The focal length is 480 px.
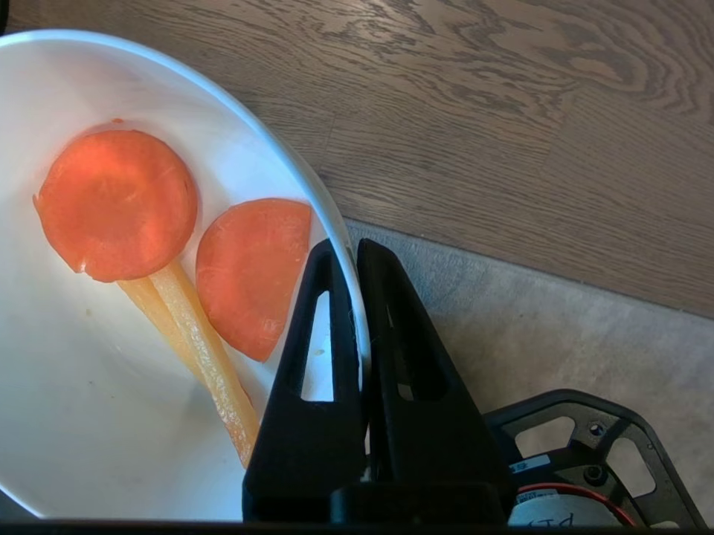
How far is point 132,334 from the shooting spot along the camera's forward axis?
0.493 ft

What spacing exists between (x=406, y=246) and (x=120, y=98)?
63.9 cm

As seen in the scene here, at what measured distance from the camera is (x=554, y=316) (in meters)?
0.82

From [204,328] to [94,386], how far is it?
4.3 centimetres

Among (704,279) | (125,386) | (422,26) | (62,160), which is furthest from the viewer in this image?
(704,279)

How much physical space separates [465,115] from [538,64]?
0.352 ft

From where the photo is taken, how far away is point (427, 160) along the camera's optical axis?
686 mm

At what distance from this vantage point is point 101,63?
0.10m

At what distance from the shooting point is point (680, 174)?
0.72 m

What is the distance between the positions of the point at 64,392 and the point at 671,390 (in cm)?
103.0

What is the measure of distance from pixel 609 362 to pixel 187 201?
0.91 m

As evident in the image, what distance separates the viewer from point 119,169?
4.85 inches

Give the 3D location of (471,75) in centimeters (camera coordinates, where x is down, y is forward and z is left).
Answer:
(-25.2, 63.9, -14.8)

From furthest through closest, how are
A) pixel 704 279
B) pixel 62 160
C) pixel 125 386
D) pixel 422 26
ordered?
pixel 704 279
pixel 422 26
pixel 125 386
pixel 62 160

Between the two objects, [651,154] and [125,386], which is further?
[651,154]

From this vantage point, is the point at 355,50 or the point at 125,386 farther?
the point at 355,50

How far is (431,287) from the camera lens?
77.5 centimetres

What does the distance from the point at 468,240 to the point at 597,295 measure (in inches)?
9.62

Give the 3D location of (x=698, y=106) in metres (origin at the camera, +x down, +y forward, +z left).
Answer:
(-0.217, 0.679, -0.458)

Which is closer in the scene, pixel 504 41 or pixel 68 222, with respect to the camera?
pixel 68 222

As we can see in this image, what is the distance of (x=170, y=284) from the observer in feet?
0.44

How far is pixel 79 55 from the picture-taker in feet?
0.31

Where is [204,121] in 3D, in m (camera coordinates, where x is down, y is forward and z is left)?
(-0.038, 0.120, 0.040)
